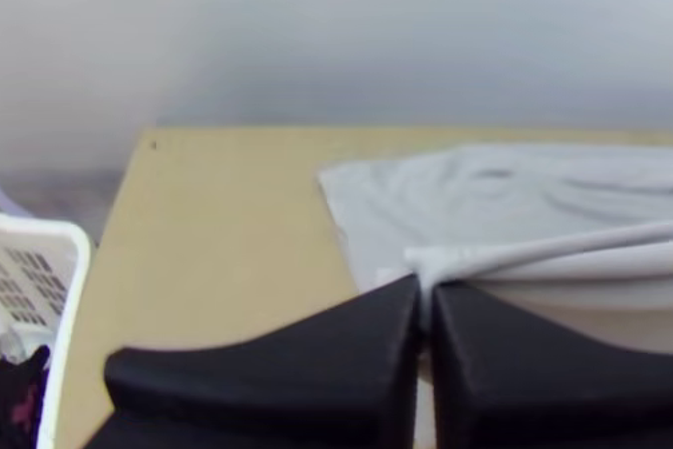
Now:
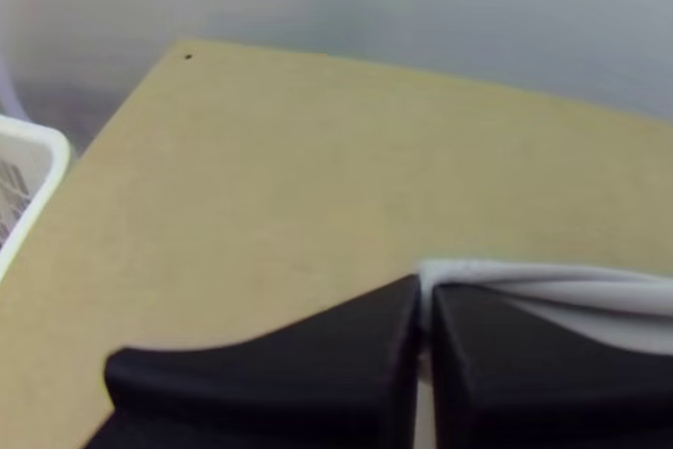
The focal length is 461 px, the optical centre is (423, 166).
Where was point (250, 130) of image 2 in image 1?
[217, 201]
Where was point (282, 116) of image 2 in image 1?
[237, 186]
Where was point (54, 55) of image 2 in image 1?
[31, 149]
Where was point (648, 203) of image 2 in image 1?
[504, 201]
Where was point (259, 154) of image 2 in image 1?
[228, 219]
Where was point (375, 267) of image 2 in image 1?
[318, 282]
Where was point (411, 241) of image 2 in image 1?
[338, 260]
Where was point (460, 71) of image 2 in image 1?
[361, 111]
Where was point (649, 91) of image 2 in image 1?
[516, 97]
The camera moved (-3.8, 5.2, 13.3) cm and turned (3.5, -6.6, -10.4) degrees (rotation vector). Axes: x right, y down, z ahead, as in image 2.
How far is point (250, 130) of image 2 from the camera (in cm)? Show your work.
Match in image 1: (217, 201)
Lens distortion: too large to triangulate
Depth ≈ 29.7 cm
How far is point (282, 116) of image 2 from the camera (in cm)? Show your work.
Match in image 1: (237, 186)
Lens distortion: too large to triangulate
Depth ≈ 31.0 cm
